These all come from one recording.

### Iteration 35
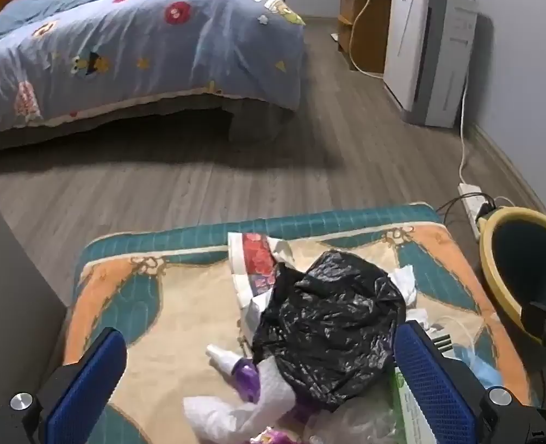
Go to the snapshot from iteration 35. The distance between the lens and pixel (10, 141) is 40.1 inches.

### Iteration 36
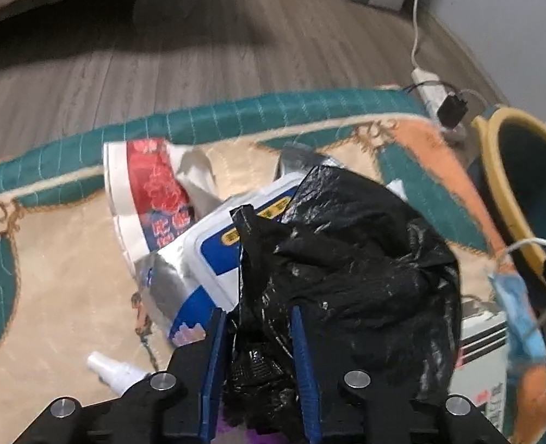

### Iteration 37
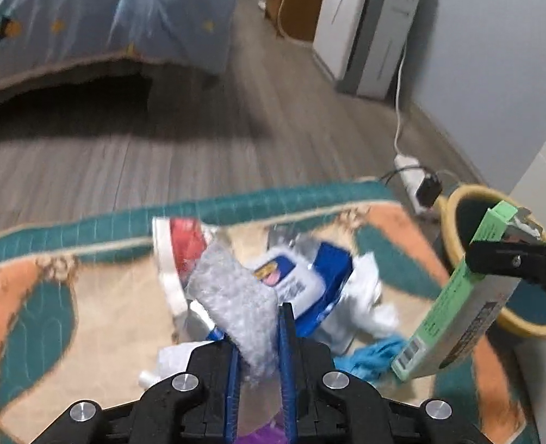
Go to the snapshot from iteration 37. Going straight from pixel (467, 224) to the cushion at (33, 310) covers 23.5 inches.
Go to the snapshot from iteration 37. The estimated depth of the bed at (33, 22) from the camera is 23.1 inches.
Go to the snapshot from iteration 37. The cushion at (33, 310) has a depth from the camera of 9.8 inches.
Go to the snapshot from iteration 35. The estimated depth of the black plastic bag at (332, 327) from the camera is 10.4 inches.
